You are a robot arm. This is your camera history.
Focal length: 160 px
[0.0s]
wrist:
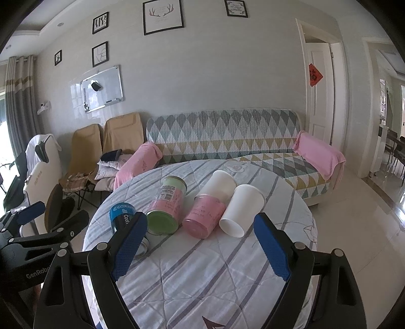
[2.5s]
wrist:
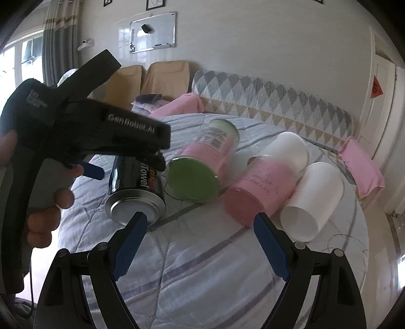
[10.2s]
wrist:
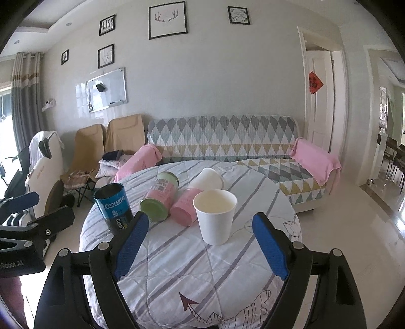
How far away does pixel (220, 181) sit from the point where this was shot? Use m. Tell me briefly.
About 0.39m.

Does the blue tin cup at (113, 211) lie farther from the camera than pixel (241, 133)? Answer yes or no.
No

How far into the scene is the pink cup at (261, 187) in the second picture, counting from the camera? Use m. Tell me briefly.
The pink cup at (261, 187) in the second picture sits about 0.14m away.

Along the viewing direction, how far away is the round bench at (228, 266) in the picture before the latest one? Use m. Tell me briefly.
Roughly 0.13m from the viewpoint.

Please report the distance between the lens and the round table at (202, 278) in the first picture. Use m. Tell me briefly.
Approximately 0.20m.

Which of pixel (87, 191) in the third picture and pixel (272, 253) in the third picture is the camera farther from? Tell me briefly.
Pixel (87, 191) in the third picture is deeper.

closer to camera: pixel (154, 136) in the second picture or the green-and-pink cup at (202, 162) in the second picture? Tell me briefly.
Pixel (154, 136) in the second picture is the nearer one.

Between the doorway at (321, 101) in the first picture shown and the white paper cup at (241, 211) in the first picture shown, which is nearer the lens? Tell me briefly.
the white paper cup

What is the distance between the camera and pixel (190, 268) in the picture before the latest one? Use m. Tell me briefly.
I'd estimate 0.13m.

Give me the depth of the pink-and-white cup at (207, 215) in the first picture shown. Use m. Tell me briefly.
I'd estimate 0.27m.

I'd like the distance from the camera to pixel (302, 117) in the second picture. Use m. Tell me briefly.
Maybe 1.04m.

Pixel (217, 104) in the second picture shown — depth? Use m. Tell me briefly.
It's about 1.21m away.

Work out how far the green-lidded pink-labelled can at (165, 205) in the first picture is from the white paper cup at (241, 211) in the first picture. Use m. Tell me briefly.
Looks like 0.14m.

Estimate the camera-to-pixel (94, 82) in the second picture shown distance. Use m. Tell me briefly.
I'd estimate 0.08m.

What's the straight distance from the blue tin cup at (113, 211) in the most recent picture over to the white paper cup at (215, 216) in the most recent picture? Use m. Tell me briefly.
They're about 0.18m apart.

